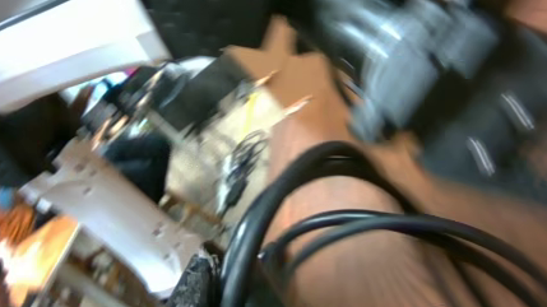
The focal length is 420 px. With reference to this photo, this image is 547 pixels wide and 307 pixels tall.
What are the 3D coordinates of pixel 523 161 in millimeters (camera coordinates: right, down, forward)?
(96, 3, 168)

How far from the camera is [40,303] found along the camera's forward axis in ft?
4.087

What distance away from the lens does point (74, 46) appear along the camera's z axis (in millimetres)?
263

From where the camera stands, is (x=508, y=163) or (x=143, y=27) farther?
(x=143, y=27)

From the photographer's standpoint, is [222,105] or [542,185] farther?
[222,105]

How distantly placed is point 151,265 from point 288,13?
0.306m

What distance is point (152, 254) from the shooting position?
0.424 metres

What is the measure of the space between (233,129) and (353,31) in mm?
2668

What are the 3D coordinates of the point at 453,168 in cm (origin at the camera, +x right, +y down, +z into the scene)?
(7.4, 0.6, 17.9)

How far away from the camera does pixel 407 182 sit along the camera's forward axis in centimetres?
57.9

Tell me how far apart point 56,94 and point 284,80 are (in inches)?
25.23

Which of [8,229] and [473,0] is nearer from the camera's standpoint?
[473,0]

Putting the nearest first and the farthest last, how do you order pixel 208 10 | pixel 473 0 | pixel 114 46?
pixel 473 0, pixel 208 10, pixel 114 46

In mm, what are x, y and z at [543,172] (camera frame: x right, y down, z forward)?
(101, 7, 164)

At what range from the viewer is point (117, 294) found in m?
1.694

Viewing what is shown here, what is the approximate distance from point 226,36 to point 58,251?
1418mm

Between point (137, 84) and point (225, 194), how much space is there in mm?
994

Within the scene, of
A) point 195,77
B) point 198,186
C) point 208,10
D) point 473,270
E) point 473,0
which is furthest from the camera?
point 195,77

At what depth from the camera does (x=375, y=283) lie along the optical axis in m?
0.503

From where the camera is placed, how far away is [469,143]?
6.85 inches

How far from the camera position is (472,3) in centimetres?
15.8

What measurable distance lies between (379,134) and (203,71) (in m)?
3.035

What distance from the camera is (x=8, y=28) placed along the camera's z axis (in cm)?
28.1
